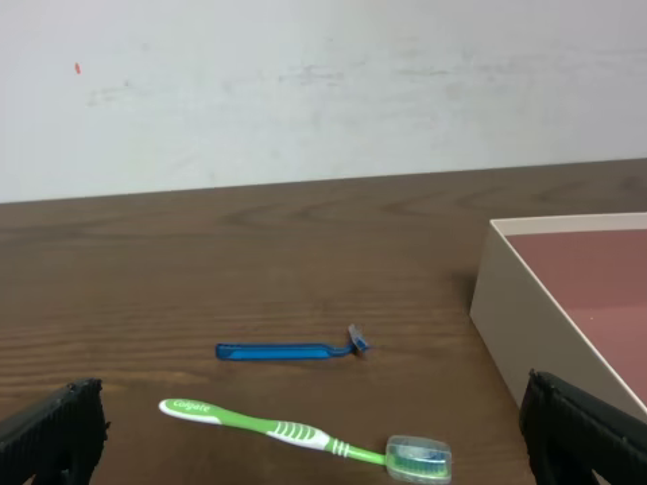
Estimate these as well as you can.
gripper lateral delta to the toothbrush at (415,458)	right 6.4 cm
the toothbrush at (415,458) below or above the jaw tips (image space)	below
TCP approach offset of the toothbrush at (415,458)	9.7 cm
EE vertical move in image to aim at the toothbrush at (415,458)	down
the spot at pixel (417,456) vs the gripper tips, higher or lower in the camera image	lower
